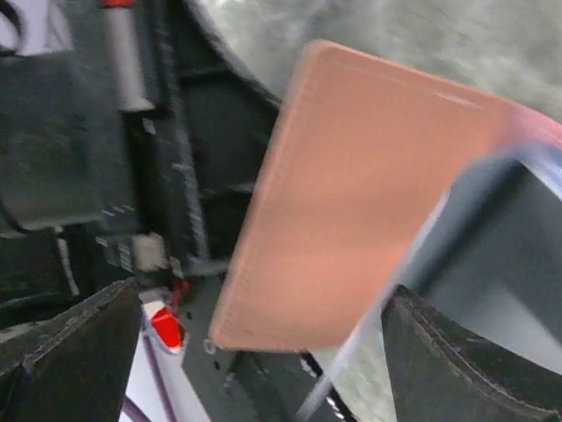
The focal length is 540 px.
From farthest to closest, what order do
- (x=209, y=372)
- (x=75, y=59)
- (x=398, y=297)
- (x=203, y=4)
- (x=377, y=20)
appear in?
(x=209, y=372)
(x=203, y=4)
(x=377, y=20)
(x=75, y=59)
(x=398, y=297)

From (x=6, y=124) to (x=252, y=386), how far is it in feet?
0.706

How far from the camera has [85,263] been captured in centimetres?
31.3

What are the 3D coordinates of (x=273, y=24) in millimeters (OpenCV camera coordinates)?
(-4, -86, 254)

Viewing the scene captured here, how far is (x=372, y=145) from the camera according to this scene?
0.478 feet

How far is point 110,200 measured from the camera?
151mm

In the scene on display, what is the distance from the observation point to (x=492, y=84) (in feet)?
0.559

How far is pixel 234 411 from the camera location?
0.337 m

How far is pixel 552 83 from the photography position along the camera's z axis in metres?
0.156

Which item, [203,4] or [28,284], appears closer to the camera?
[28,284]

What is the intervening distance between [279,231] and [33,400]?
0.278ft

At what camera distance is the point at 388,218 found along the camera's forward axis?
164 millimetres

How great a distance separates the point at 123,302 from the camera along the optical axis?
132mm

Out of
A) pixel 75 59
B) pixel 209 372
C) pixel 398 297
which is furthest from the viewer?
pixel 209 372

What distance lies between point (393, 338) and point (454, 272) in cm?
6.6

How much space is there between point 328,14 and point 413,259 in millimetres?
106

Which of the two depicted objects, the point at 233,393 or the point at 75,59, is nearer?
the point at 75,59

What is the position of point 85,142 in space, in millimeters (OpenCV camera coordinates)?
(-57, -20, 159)

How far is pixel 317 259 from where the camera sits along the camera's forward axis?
167 millimetres

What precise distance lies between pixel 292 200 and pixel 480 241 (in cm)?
7.0

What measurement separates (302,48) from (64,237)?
17.5 centimetres

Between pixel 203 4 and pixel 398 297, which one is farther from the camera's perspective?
pixel 203 4

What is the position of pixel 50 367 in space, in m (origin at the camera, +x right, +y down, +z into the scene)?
(-0.039, 0.027, 0.091)
